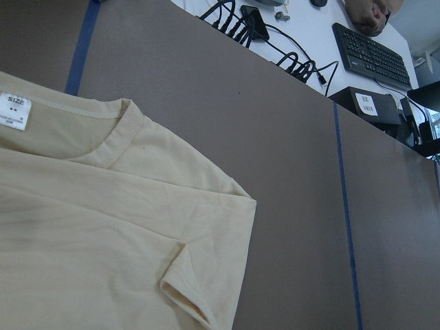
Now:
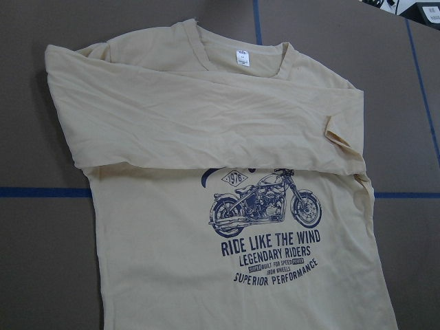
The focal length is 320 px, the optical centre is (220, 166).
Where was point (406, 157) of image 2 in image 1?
[309, 314]
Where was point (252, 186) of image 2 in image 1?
out of view
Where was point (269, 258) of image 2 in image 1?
out of view
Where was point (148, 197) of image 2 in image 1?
out of view
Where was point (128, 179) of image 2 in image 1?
out of view
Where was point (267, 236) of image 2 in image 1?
out of view
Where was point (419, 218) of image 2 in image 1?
out of view
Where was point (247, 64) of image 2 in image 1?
[19, 125]
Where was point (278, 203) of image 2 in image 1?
out of view
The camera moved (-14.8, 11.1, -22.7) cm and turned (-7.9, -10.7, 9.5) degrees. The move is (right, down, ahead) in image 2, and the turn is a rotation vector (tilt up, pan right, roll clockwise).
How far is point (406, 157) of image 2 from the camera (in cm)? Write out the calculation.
Match in image 1: (309, 314)
Lens distortion: small
Corrected for the turn = (309, 314) rotated by (7.9, 10.7, -9.5) degrees = (392, 251)
Disparity in y = 251 - 157 = 94 px
Pixels from centre = 251 - 166 = 85 px
Depth = (focal length * move down - pixels from centre * move ahead) / disparity = (320 * 11.1 - 85 * (-22.7)) / 94 = (3552 - (-1929.5)) / 94 = 5481.5 / 94 = 58.3 cm
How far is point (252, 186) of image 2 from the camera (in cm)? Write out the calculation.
Match in image 1: out of view, so can't triangulate
Depth by eye ≈ 42.7 cm
